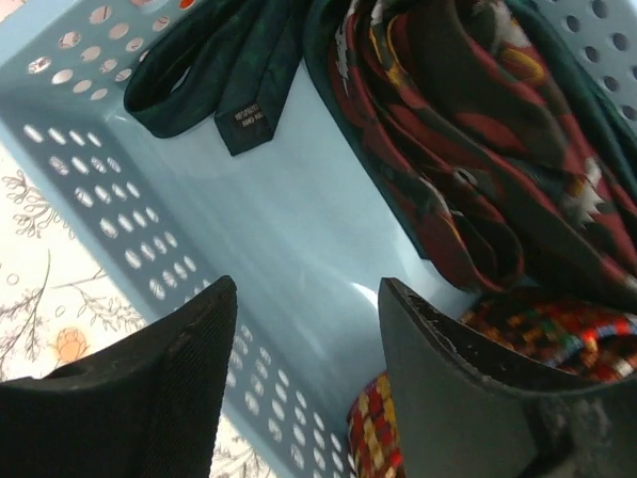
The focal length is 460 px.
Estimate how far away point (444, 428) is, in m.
0.078
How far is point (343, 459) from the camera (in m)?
0.228
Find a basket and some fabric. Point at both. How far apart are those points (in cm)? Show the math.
Basket: at (273, 216), depth ~ 24.6 cm
Fabric: at (217, 68), depth ~ 22.3 cm
Offset across the image ~ 7.5 cm
Depth offset = 24.6 - 22.3 = 2.3 cm
Distance = sqrt(offset across the image**2 + depth offset**2) = sqrt(7.5**2 + 2.3**2) = 7.8 cm
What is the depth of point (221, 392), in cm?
12.2
